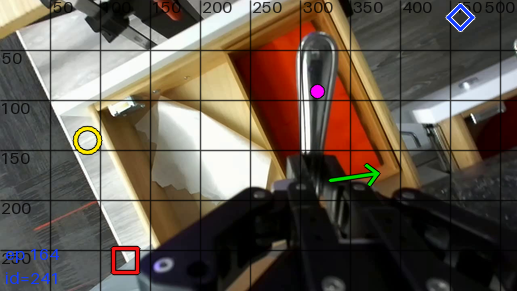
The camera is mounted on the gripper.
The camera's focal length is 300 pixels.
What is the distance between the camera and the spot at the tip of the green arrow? 17.0 inches
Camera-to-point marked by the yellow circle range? 51.8 inches
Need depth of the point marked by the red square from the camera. 53.0 inches
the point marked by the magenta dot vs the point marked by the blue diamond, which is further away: the point marked by the blue diamond
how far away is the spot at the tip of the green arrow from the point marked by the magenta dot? 12.5 inches
